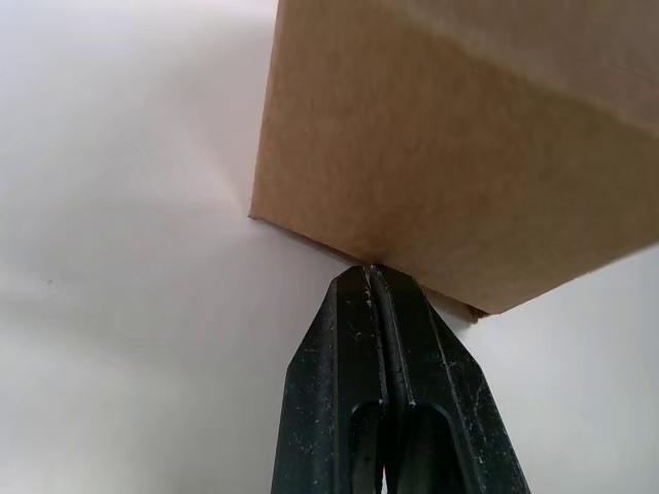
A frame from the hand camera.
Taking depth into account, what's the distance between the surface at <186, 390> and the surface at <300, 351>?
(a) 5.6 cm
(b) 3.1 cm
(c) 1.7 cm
b
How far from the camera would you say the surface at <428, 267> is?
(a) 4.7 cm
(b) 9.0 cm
b
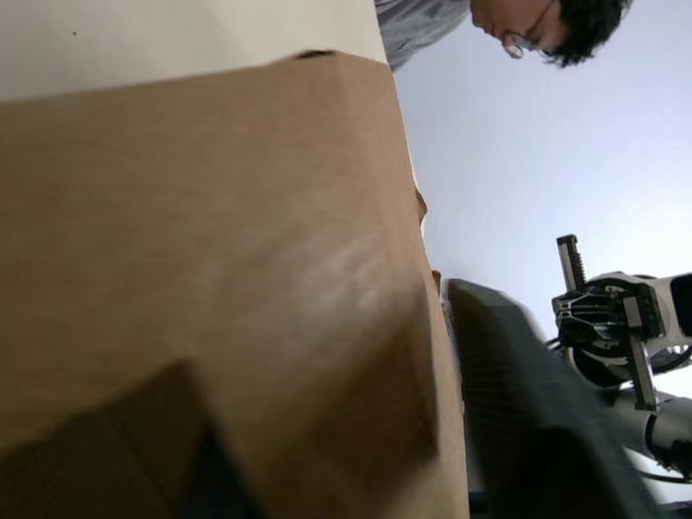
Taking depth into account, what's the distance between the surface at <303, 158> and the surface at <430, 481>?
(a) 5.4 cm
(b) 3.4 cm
a
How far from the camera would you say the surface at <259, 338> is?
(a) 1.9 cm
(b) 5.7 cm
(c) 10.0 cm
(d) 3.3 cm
b
